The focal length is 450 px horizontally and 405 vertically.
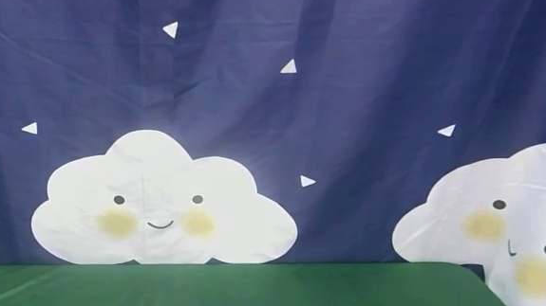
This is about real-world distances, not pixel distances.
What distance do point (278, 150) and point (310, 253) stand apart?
9.17 inches

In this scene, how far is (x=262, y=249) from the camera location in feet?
2.607

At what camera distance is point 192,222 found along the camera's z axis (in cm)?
74.9

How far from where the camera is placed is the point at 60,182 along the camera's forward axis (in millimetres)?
677

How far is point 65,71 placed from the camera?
602 mm

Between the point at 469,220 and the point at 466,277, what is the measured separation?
0.353ft

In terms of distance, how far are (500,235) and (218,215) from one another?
0.470 meters

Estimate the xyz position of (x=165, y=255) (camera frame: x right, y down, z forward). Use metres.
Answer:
(-0.190, 0.203, 0.767)

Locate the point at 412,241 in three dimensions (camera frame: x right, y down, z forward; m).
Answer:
(0.241, 0.178, 0.843)

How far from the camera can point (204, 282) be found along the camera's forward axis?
0.742m

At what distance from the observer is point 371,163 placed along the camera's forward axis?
0.754 m

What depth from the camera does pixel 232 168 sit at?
0.722 m

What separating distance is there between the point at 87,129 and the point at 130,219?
188 millimetres

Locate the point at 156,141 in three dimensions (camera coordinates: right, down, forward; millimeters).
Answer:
(-178, -22, 677)

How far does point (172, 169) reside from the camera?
701mm

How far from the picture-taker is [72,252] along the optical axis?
0.735 meters

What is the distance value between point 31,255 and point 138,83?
40.3 centimetres
